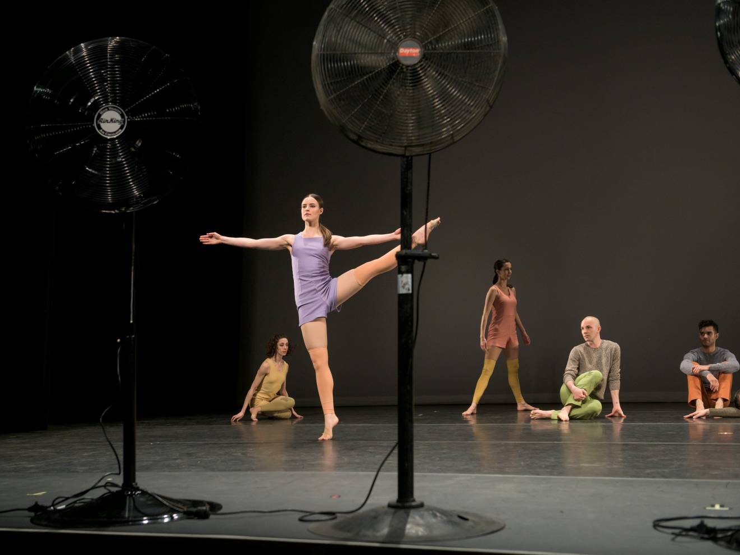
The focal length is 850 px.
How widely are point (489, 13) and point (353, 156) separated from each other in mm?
6942

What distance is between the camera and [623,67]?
9517 millimetres

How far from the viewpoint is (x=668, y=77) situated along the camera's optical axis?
9423 mm

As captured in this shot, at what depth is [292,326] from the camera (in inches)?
386

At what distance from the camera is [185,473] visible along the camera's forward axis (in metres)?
4.32

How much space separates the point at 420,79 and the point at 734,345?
7374mm

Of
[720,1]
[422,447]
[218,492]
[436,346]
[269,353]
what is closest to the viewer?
[720,1]

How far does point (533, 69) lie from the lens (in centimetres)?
962

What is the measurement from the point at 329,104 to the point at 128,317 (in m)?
1.22

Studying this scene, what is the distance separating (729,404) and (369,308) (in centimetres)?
397

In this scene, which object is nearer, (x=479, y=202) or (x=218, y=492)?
(x=218, y=492)

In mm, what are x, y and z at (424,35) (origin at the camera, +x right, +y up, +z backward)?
(190, 847, -2961)

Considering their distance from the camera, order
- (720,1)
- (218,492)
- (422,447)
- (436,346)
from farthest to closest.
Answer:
(436,346)
(422,447)
(218,492)
(720,1)

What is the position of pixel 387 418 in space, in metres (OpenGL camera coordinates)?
(0.16, -1.29, -7.72)

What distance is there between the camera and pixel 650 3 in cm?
948

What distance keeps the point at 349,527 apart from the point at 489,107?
1.50m

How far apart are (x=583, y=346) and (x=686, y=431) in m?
1.53

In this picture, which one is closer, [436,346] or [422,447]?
[422,447]

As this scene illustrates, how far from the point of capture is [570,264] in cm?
943

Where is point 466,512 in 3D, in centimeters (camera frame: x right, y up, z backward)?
(34, -83, -300)

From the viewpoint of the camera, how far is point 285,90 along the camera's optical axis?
9961 millimetres

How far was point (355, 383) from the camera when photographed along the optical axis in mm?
9648

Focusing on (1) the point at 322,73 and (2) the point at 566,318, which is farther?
(2) the point at 566,318
